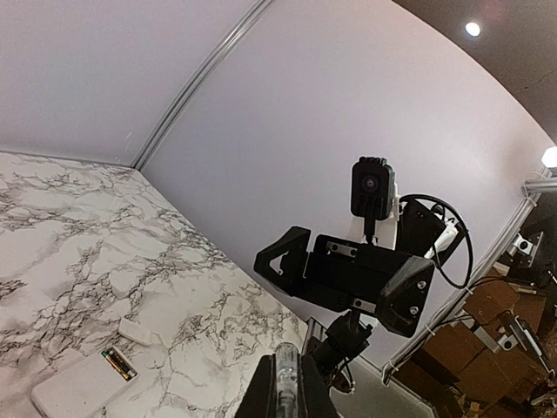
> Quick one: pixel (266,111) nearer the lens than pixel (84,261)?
No.
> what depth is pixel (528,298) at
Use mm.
1783
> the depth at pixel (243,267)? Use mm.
838
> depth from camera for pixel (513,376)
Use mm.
1717
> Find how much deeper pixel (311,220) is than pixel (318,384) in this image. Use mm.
726
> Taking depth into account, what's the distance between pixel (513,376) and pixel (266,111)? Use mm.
2776
